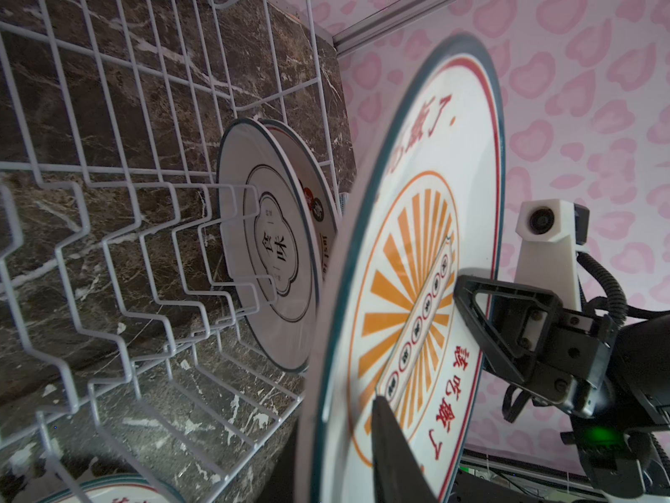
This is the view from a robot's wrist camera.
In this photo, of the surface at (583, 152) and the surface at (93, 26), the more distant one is the surface at (583, 152).
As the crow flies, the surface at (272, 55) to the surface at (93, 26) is 20.8 cm.
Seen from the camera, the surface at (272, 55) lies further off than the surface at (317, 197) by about 19.9 cm.
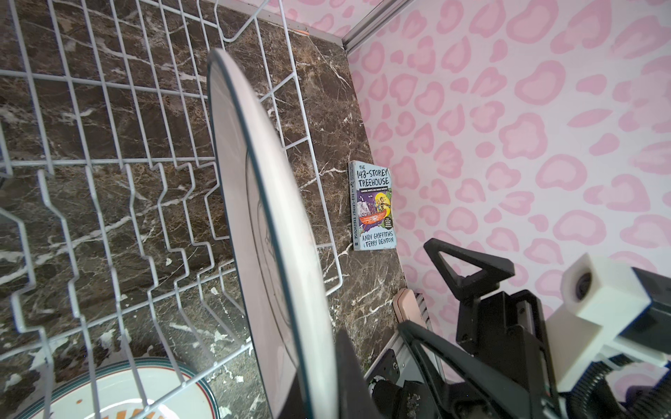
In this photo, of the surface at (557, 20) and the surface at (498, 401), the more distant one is the surface at (557, 20).
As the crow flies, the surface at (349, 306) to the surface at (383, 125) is 47.5 cm.
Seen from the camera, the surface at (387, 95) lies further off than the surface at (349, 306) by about 15.6 cm.
